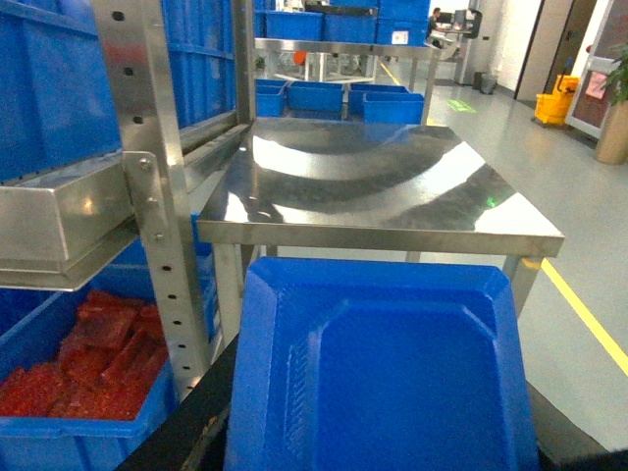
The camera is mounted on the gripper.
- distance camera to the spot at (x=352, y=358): 6.2 centimetres
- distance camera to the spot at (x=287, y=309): 6.3 centimetres
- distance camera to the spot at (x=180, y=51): 74.4 centimetres
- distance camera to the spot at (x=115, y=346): 85.7 centimetres
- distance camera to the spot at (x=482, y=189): 73.9 centimetres
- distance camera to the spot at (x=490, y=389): 6.1 centimetres
